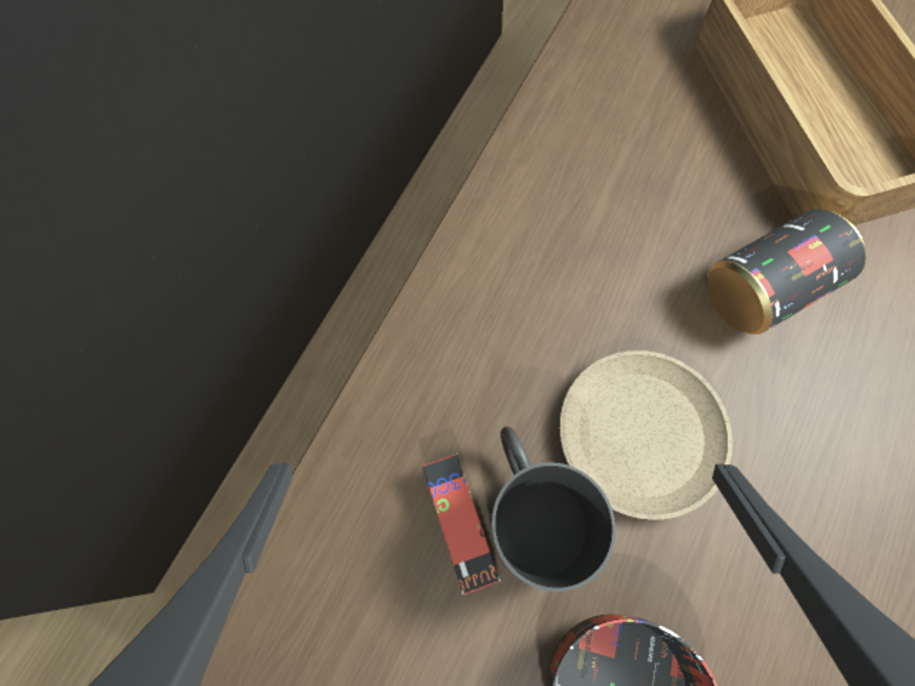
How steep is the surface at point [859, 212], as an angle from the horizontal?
90 degrees
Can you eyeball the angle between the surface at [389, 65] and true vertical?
0 degrees
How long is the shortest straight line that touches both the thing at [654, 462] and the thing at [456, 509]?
9 cm
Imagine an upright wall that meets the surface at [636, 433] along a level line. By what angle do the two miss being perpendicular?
0 degrees
